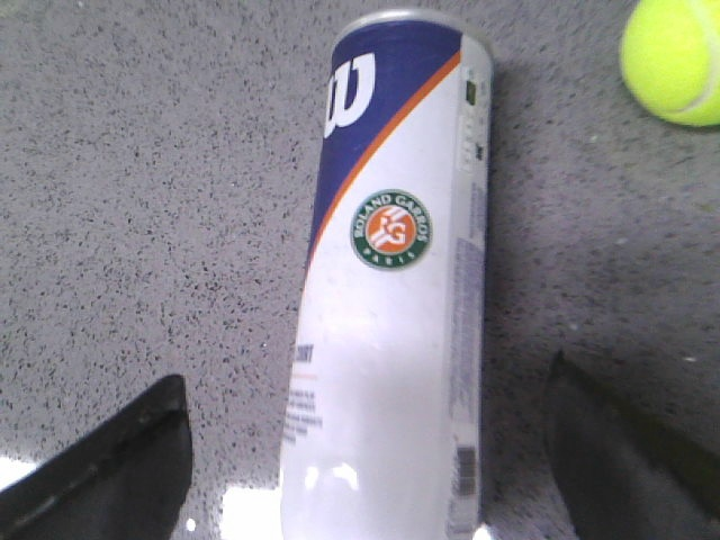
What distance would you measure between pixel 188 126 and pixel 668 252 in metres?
0.262

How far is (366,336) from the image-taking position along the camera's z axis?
0.191 metres

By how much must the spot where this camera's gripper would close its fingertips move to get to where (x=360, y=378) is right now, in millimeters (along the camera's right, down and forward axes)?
(-2, 9, 71)

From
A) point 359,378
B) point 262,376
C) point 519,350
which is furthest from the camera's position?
point 262,376

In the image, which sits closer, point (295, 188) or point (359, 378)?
point (359, 378)

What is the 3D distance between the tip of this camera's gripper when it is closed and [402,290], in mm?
81

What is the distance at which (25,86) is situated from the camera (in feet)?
1.234

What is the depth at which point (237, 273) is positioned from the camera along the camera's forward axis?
0.293 metres

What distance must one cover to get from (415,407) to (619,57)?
0.669 feet

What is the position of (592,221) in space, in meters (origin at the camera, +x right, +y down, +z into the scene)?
(0.107, -0.016, 0.253)

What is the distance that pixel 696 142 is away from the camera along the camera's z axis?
25.2 centimetres

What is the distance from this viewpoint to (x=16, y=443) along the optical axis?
0.297 m

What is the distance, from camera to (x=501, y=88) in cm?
28.5

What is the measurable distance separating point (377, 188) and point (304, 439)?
9.3 centimetres

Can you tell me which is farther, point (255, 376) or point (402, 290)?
point (255, 376)

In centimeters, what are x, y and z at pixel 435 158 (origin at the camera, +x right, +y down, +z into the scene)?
(3.0, -3.7, 20.8)

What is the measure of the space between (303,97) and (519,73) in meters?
0.117

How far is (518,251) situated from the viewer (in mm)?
258

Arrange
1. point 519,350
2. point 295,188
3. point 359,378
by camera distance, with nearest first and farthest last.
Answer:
point 359,378
point 519,350
point 295,188

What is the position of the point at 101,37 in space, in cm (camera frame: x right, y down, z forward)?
(-16.9, -14.6, 37.2)

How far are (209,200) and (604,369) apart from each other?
216 millimetres

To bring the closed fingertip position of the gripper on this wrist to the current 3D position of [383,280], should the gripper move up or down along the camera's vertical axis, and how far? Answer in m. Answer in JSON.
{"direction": "up", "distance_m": 0.024}

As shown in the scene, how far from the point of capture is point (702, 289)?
0.233 meters

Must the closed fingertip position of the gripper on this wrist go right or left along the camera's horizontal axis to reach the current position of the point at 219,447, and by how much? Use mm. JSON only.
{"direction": "left", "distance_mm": 69}

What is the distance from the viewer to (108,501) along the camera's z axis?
79 mm

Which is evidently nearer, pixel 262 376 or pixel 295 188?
pixel 262 376

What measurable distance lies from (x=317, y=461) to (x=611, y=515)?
0.114m
